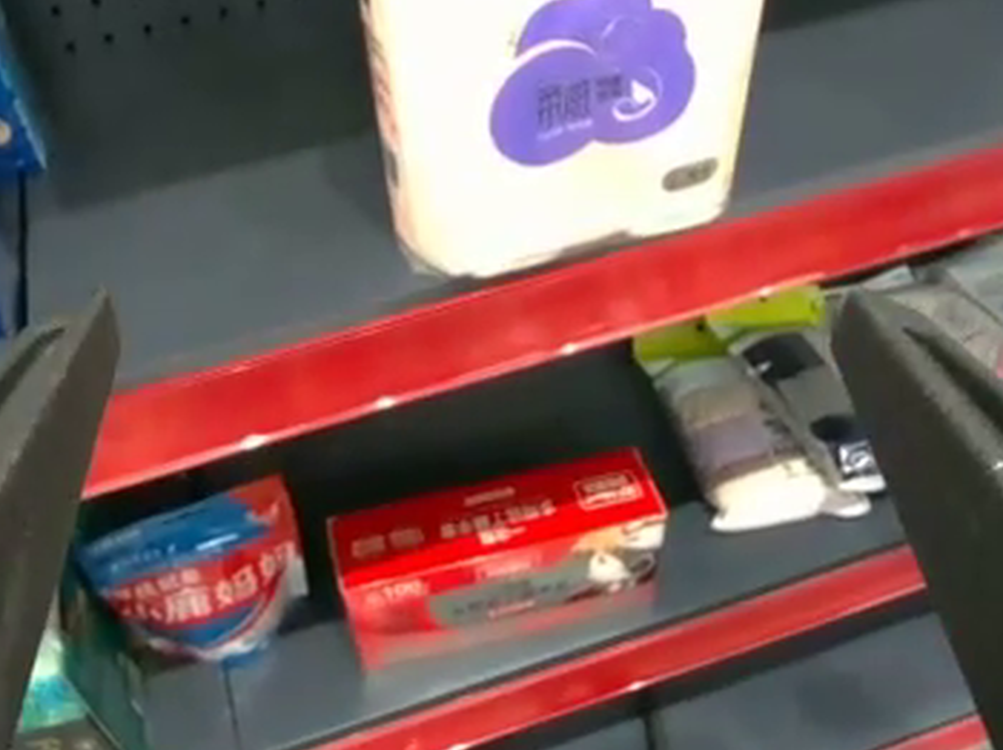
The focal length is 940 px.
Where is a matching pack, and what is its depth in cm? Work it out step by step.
Pixel: (557, 41)
Endpoints: (368, 52), (752, 52)
Span in the image = 752 - 368 = 384 px
Real span ≈ 15.3 cm
Distance = focal length · real span / span in the image = 940 · 15.3 / 384 = 37.5 cm
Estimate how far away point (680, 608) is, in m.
0.735
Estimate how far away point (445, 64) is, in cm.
34.2
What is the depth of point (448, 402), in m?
0.898
